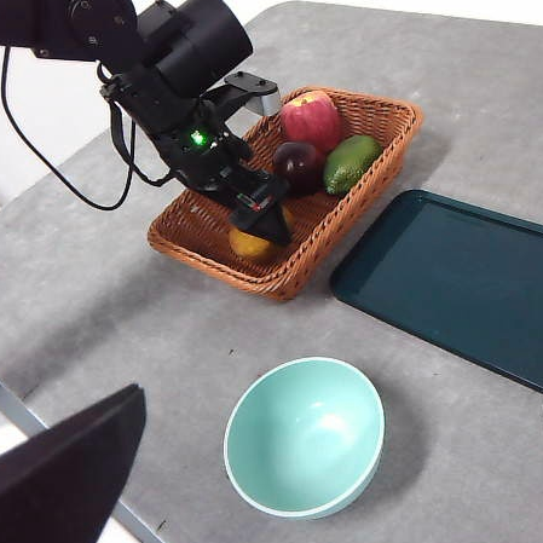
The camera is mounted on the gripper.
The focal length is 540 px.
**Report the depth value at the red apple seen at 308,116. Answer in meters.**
0.617

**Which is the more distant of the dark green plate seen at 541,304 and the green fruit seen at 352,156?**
green fruit

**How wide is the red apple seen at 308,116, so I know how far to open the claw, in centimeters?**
6.9

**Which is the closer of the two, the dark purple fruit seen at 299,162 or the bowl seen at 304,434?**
bowl

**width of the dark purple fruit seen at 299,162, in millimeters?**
54

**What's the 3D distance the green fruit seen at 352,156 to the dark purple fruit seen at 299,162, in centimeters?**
5.8

